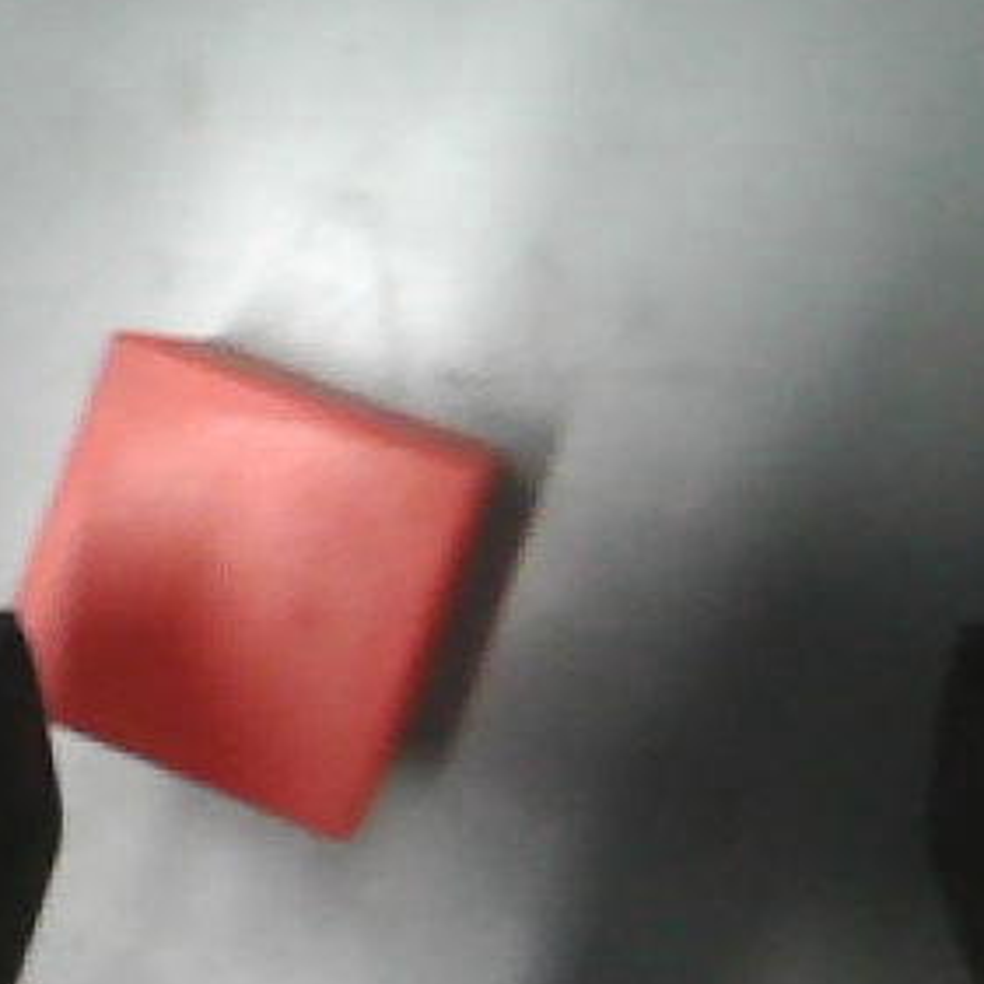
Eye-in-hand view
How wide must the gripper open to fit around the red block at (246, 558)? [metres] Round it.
Just about 0.04 m.
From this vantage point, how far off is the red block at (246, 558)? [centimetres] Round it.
That's 15 cm.
